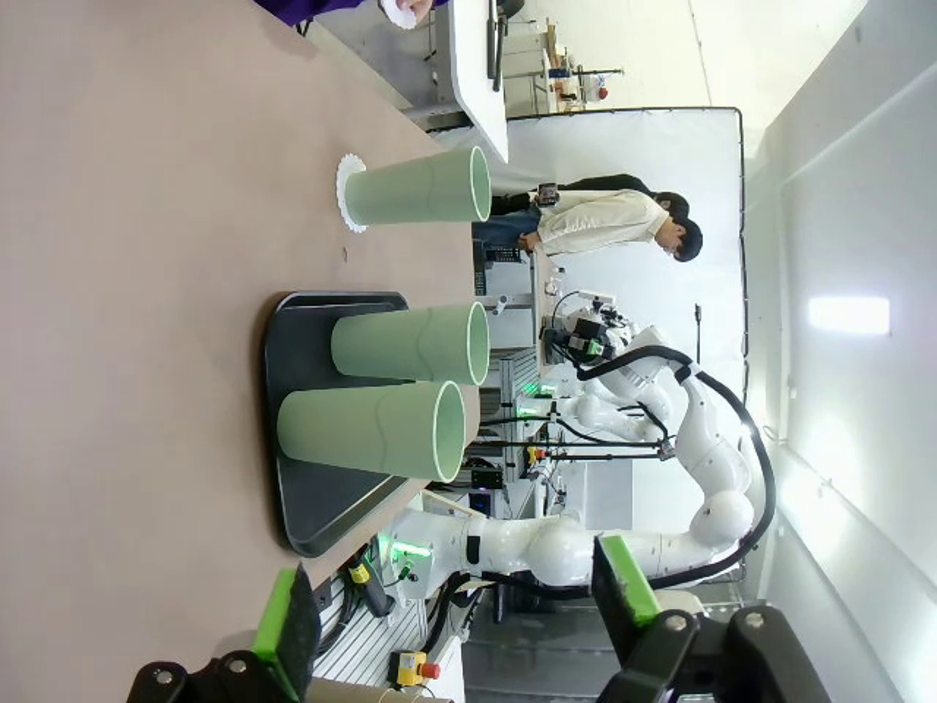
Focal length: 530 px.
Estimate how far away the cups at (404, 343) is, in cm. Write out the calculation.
Actual size ≈ 16.8 cm
Edges: (331, 343), (489, 343)
Size in pixels = 489 - 331 = 158 px
Depth = focal length · actual size / size in pixels = 530 · 16.8 / 158 = 56.4 cm
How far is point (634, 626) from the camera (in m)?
0.100
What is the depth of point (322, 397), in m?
0.454
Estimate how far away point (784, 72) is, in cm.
328.3
